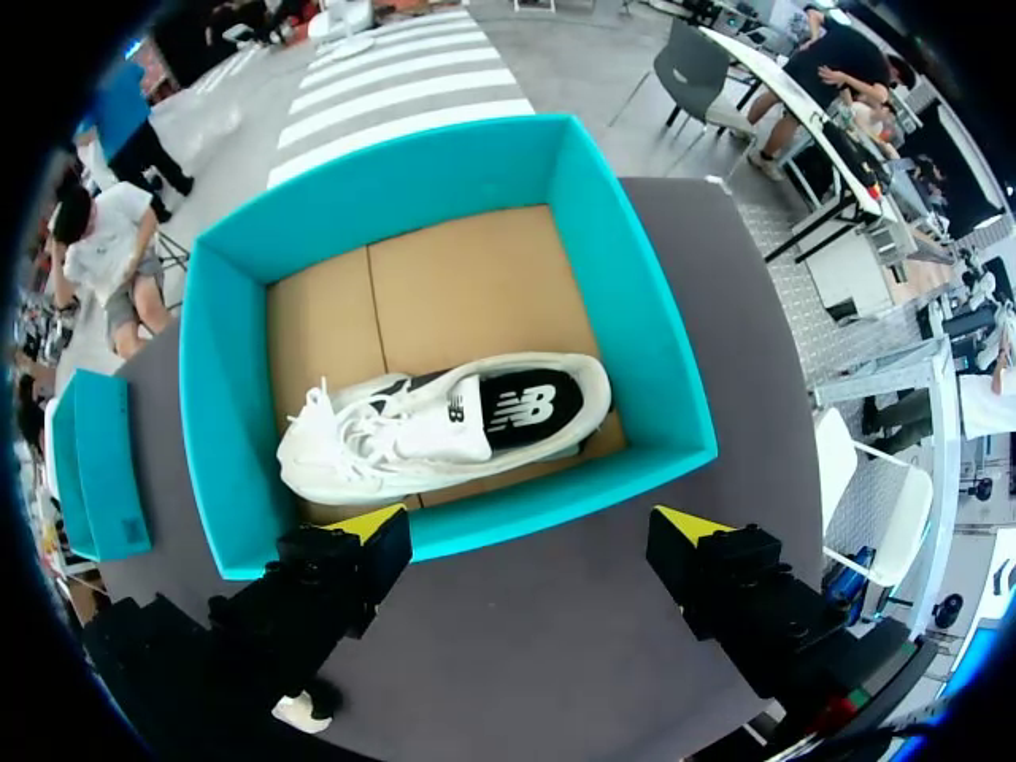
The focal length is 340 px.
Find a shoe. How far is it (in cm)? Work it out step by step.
Pixel: (392, 437)
Edge pixels: (437, 374), (452, 484)
Apparent size = sqrt((452 - 437)^2 + (484 - 374)^2) = 111 px
Physical size: about 7.2 cm
Distance = focal length * physical size / apparent size = 340 * 7.2 / 111 = 22.1 cm
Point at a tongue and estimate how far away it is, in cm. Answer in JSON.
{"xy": [446, 429], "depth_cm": 20.3}
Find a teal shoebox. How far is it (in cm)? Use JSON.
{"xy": [400, 186], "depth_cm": 24.7}
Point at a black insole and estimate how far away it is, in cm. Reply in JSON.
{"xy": [527, 405], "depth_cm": 27.2}
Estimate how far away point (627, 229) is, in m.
0.21
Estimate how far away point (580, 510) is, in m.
0.18
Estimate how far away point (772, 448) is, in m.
0.35
